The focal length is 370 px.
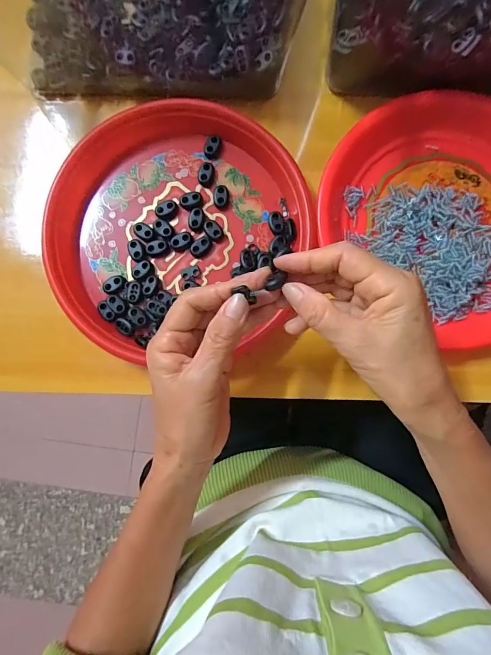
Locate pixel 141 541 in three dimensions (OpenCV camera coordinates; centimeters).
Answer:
(-7.4, 15.3, 26.5)

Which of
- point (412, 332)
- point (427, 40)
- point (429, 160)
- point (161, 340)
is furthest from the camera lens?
point (429, 160)

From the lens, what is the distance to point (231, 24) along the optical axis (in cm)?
33.8

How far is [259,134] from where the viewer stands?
0.34 m

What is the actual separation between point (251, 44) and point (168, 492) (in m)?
0.37

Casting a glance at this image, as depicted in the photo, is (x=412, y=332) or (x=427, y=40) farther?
(x=427, y=40)

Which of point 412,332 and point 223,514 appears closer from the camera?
point 412,332

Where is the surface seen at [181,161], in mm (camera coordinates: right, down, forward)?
(-63, -164, 367)

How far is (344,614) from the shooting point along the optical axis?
0.700 feet

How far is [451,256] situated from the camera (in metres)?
0.34

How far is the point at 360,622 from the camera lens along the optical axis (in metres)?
0.21

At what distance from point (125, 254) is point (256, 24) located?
237mm

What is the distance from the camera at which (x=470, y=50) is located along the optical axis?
30.1 centimetres

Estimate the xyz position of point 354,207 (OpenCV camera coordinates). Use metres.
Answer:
(0.104, -0.115, 0.353)

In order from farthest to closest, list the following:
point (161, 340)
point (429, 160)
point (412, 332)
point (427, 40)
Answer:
point (429, 160)
point (427, 40)
point (161, 340)
point (412, 332)

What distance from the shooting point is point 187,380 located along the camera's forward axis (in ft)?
0.78

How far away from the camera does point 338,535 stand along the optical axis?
0.983 feet

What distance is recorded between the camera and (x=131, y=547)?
0.27 m

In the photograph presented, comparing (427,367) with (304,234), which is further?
(304,234)

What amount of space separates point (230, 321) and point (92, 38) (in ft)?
1.15

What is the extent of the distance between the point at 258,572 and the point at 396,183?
0.35 meters

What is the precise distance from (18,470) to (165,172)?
80.1 centimetres

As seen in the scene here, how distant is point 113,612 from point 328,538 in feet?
0.56
